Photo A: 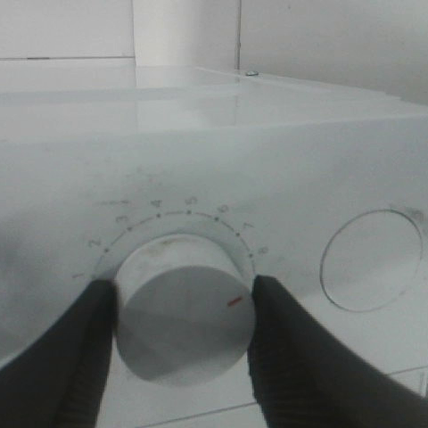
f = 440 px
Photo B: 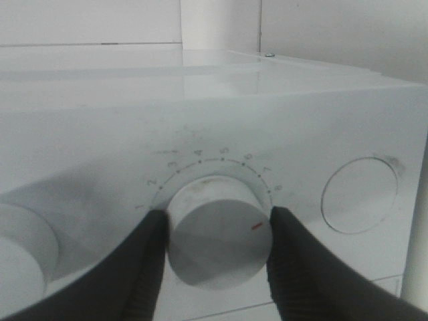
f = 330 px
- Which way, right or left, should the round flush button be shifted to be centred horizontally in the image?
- Left.
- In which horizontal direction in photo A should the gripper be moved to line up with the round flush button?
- Right.
